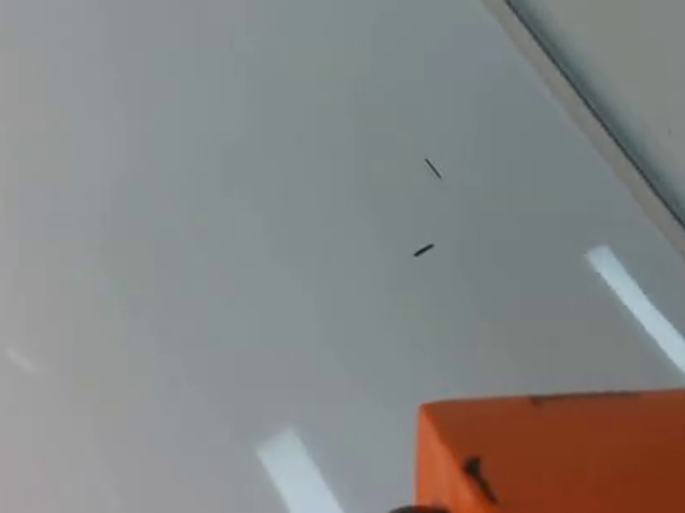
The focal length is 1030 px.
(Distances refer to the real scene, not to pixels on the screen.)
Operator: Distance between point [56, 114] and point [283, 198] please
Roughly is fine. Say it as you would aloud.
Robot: Four inches
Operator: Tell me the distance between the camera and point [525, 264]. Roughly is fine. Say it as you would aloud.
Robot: Eighteen inches
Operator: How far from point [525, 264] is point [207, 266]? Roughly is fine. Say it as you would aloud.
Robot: Six inches
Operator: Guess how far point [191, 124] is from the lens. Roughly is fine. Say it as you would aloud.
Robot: Seventeen inches
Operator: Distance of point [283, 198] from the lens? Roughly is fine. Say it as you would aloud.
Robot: Seventeen inches
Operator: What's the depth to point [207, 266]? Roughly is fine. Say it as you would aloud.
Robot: Sixteen inches
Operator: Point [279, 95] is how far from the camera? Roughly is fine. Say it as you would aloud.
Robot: Eighteen inches
